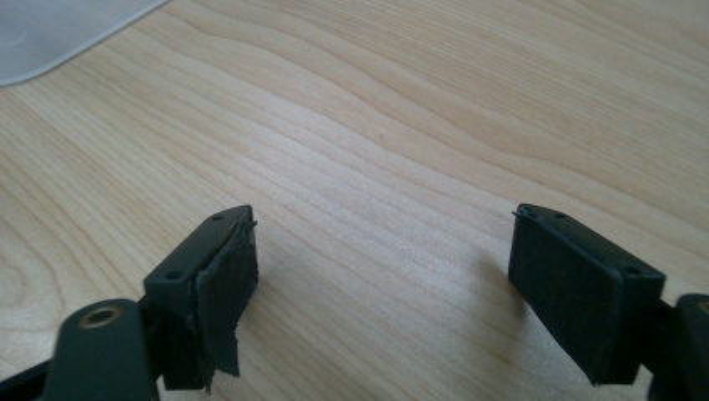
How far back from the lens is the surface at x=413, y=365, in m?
Close to 0.096m.
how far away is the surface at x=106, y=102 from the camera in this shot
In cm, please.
Looks like 13.8cm.
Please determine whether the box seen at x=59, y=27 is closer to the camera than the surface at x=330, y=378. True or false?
False.
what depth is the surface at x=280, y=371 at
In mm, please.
It's 95mm away.
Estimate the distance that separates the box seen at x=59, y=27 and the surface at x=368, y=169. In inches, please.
Around 5.9in.
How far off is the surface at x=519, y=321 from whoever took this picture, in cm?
Depth: 10.2cm.
